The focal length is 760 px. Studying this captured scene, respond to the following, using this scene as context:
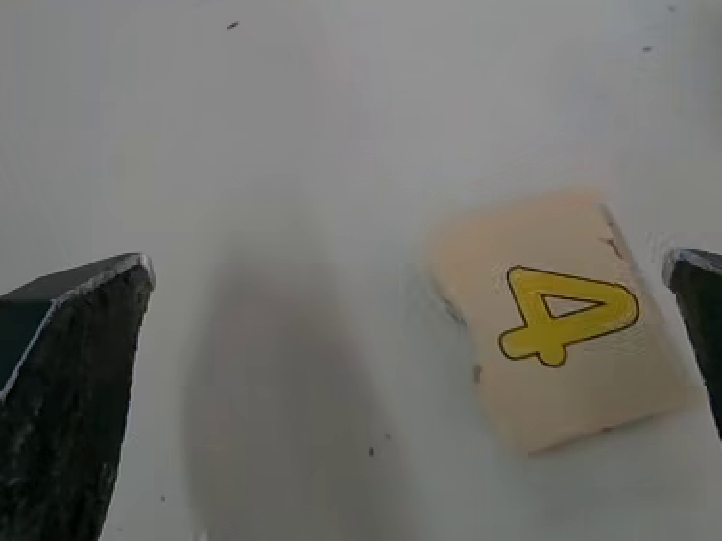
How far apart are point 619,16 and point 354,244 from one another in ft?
0.223

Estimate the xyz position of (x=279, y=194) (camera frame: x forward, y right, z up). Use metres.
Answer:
(0.126, -0.014, 0.013)

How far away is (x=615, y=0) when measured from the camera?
5.51 inches

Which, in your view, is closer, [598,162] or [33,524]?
[33,524]

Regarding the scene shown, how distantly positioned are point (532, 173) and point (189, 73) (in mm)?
65

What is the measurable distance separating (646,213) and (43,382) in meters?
0.094

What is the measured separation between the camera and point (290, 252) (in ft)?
0.398

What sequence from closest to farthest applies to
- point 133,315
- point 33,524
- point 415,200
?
point 33,524
point 133,315
point 415,200

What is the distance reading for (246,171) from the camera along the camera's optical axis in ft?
0.419

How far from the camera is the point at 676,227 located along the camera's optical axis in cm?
12.0

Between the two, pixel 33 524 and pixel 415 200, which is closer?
pixel 33 524

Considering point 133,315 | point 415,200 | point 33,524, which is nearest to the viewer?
point 33,524

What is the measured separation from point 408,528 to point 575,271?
0.145 ft

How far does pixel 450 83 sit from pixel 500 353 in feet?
0.173

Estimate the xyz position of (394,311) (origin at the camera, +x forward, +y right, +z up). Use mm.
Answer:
(116, 5, -6)

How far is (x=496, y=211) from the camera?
0.397 feet

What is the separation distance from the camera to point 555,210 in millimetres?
120

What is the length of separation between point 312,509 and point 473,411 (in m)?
0.027

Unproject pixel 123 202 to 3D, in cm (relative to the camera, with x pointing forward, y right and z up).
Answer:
(12.6, -4.1, 1.2)

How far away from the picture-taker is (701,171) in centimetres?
12.4

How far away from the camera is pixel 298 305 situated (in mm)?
117

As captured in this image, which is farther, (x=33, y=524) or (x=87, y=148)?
(x=87, y=148)

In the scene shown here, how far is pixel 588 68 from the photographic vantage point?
0.440 ft
